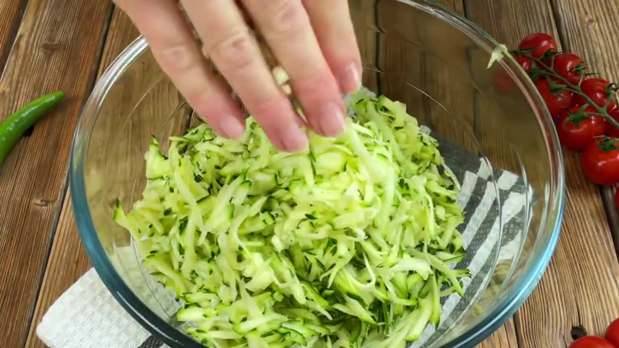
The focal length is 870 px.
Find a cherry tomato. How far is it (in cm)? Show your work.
Location: (581, 129)
Endpoints: (557, 133), (605, 123)
Size in the image = sqrt((605 - 557)^2 + (133 - 123)^2) = 49 px
True size ≈ 2.7 cm
Depth = focal length * true size / size in the image = 870 * 2.7 / 49 = 47.9 cm
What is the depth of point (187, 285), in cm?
38.0
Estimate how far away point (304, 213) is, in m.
0.361
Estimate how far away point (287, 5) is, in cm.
29.2
